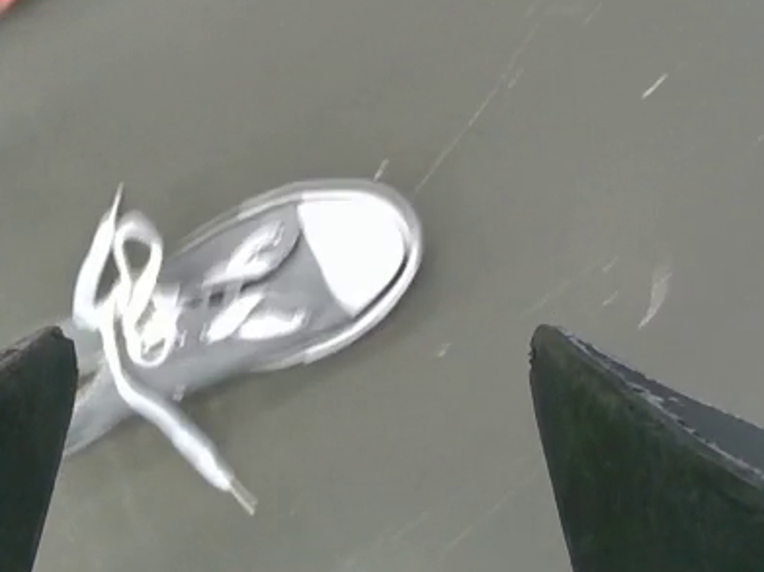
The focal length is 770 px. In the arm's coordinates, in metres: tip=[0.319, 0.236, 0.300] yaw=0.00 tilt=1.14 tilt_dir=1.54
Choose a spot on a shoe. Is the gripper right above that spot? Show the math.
Shoe: at (301, 270)
Spot straight below the gripper: (276, 415)
Offset right in the image: about 0.011 m
Offset up in the image: about 0.073 m
Image right, in the arm's axes = (cos(yaw), sin(yaw)) = (cos(0.00), sin(0.00)) = (1.000, 0.000)
Image up, in the arm's axes = (-sin(yaw), cos(yaw)) = (0.000, 1.000)
Move = offset right * image right + offset up * image up = 0.011 * (1.000, 0.000) + 0.073 * (0.000, 1.000) = (0.011, 0.073) m
Target = tip + move = (0.319, 0.236) + (0.011, 0.073) = (0.330, 0.309) m
Length of the move = sqrt(0.011^2 + 0.073^2) = 0.074 m
Lined up (within 0.02 m)? 0.074 >= 0.02, so no
